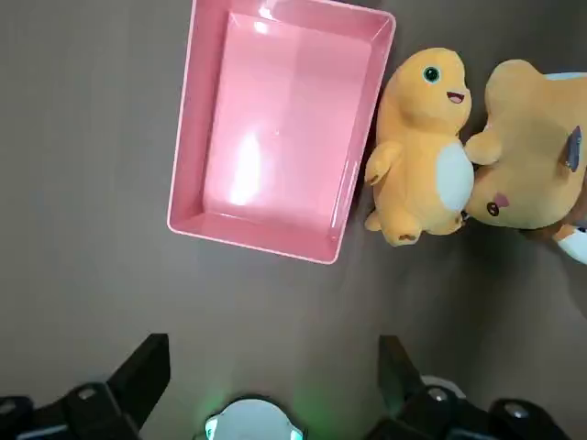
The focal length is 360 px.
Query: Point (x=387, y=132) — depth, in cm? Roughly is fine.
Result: roughly 47 cm
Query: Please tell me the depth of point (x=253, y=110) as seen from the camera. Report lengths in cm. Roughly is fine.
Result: roughly 54 cm
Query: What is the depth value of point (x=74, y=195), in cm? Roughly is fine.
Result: roughly 58 cm
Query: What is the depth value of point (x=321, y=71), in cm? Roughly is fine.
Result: roughly 52 cm
